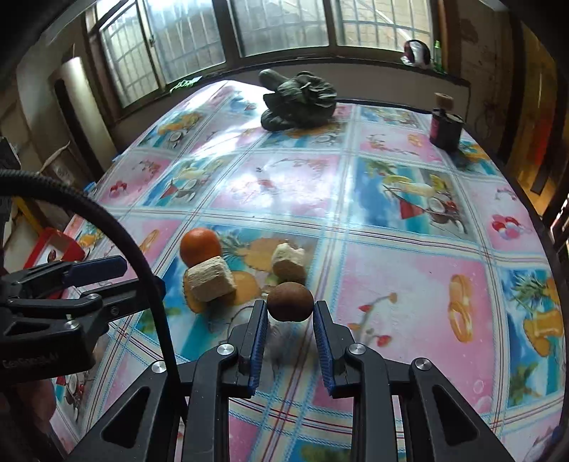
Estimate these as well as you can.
farther target (the spot at (357, 77), the brown round fruit at (289, 301)) ... the spot at (357, 77)
farther from viewpoint the spot at (251, 411) vs the spot at (175, 282) ... the spot at (175, 282)
sensor-to-spot at (245, 229) distance ... 19.8 centimetres
depth at the spot at (397, 134) ... 29.9 centimetres
